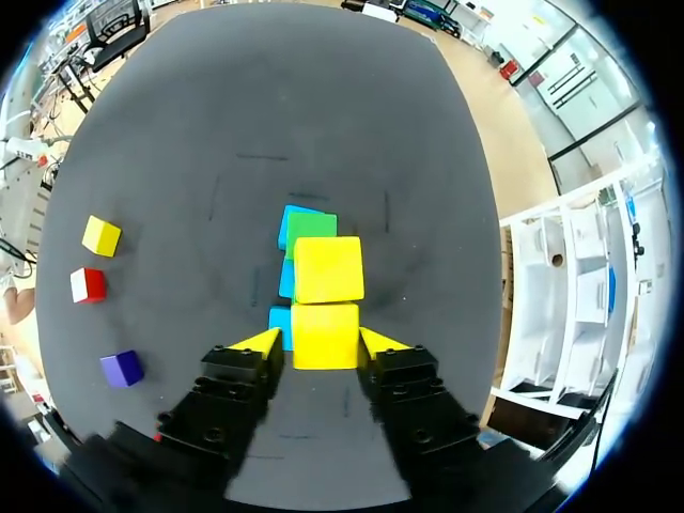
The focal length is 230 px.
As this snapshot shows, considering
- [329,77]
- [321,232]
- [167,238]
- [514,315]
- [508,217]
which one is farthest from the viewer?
[508,217]

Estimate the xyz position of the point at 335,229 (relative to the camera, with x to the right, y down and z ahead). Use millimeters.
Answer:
(5, -12, 135)

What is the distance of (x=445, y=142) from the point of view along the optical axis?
0.806ft

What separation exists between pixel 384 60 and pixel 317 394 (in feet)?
1.488

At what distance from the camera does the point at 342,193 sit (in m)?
0.205

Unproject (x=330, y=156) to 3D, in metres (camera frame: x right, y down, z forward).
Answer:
(0.003, -0.091, 0.210)

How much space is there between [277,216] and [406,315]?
0.486 feet

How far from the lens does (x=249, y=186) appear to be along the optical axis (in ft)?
0.623

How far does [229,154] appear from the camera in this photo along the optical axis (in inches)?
7.52

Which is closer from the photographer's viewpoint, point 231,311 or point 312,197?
point 231,311

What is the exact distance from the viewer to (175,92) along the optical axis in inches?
7.52

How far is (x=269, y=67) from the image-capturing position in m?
0.219

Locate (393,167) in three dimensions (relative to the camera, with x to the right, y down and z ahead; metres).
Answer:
(0.070, -0.087, 0.221)

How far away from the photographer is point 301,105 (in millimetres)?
215

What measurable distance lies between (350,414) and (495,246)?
25.9 centimetres

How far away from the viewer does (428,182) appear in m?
0.227

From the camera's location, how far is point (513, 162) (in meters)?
1.335

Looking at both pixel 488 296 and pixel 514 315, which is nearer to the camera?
pixel 488 296

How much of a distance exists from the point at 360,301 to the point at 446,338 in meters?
0.107

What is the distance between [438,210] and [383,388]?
20.9 centimetres

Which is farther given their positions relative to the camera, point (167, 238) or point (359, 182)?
point (359, 182)

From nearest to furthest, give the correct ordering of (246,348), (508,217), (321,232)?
(246,348), (321,232), (508,217)

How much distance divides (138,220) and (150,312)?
9.0 centimetres
